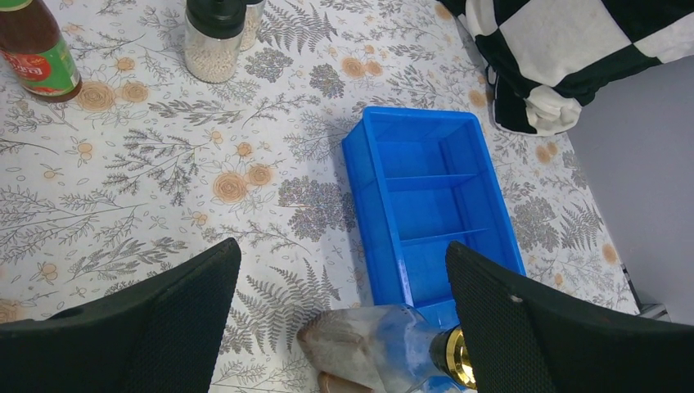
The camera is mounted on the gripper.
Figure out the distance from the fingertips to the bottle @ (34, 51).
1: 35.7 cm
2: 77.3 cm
1
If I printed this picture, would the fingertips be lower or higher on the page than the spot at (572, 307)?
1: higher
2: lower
1
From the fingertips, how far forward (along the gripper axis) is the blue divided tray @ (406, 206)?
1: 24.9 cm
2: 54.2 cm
1
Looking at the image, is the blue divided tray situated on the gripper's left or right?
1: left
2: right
2
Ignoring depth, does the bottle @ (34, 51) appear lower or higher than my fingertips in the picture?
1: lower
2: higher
2
